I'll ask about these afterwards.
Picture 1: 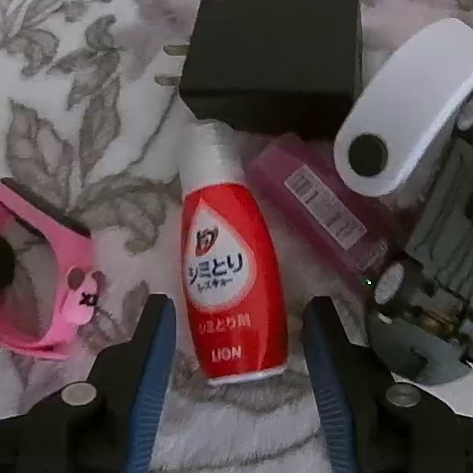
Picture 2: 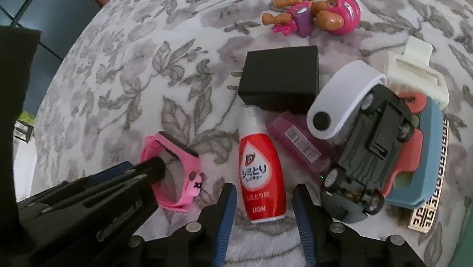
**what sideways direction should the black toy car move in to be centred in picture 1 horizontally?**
left

